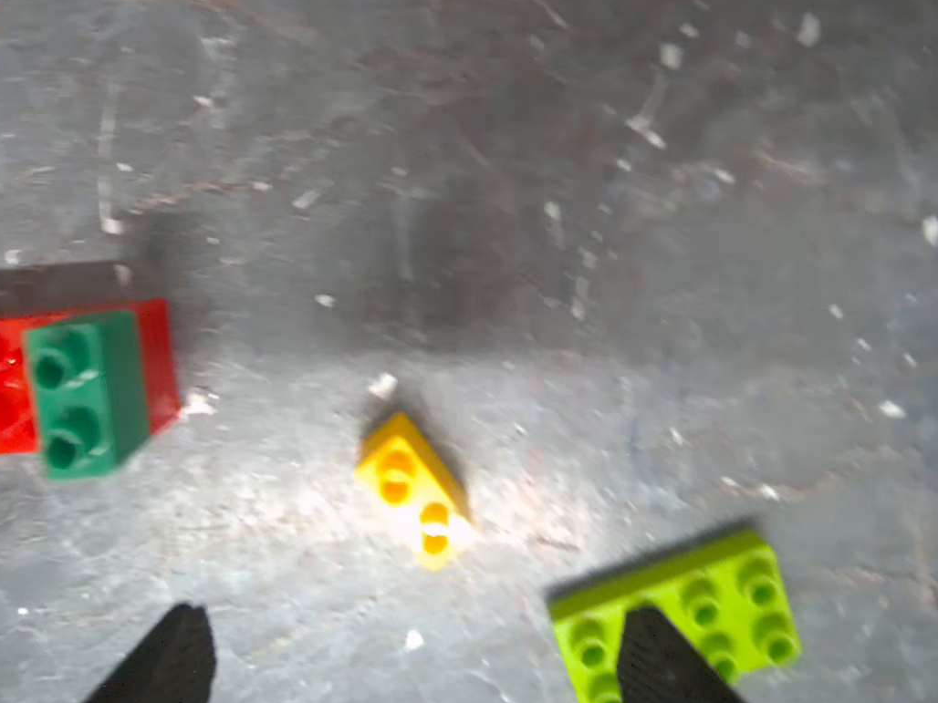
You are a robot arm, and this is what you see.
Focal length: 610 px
Q: How far is the yellow brick @ x=415, y=485 from where the fingertips are in cm? Leave out the unit.
A: 5.7
Q: Is the dark-green brick @ x=88, y=394 left or right of the gripper, and by how much in cm? Leave out the unit. Positive means right.
A: -7.3
Q: How far above or below the gripper's pointing line does the dark-green brick @ x=88, y=394 sit in the in-hand camera in cm? Leave out the unit. Count down as positive.
A: -0.9
Q: How far does the TCP still need to travel forward to reach the level of the dark-green brick @ x=88, y=394 in cm? Leave out the unit.
A: 4.5
